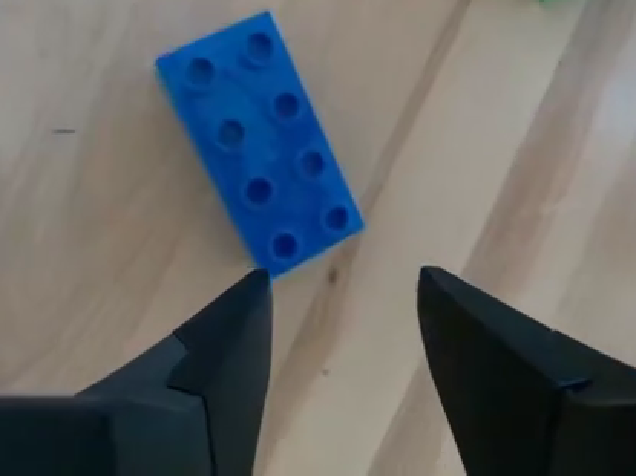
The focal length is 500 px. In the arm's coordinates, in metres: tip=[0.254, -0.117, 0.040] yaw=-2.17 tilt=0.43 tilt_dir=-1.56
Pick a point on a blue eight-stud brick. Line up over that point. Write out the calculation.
Blue eight-stud brick: pixel (261, 143)
Where the gripper would land: (300, 265)
Offset right in the picture ≈ -0.010 m
Offset up in the picture ≈ 0.033 m
Picture right, in the arm's axes = (cos(yaw), sin(yaw)) = (cos(-2.17), sin(-2.17)) = (-0.564, -0.826)
Picture up, in the arm's axes = (-sin(yaw), cos(yaw)) = (0.826, -0.564)
Move = offset right * picture right + offset up * picture up = -0.010 * (-0.564, -0.826) + 0.033 * (0.826, -0.564) = (0.033, -0.010) m
Goal = tip + move = (0.254, -0.117) + (0.033, -0.010) = (0.287, -0.127) m
Length of the move = sqrt(0.033^2 + (-0.010)^2) = 0.034 m
Already lined up (within 0.02 m)? 0.034 >= 0.02, so no
